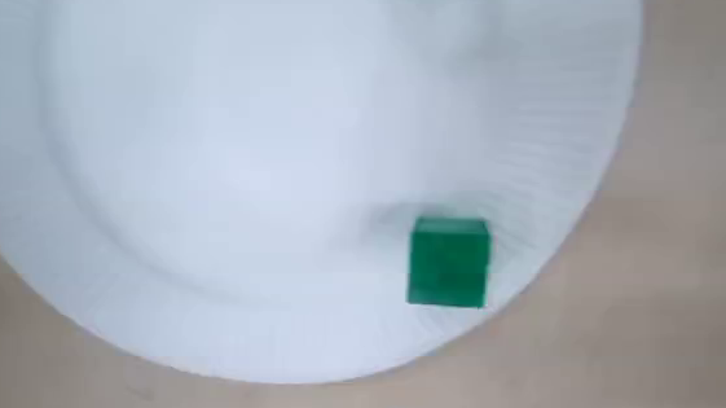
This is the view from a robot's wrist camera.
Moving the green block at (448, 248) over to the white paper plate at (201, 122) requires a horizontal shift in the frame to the left.
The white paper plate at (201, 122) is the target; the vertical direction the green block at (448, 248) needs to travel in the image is up.
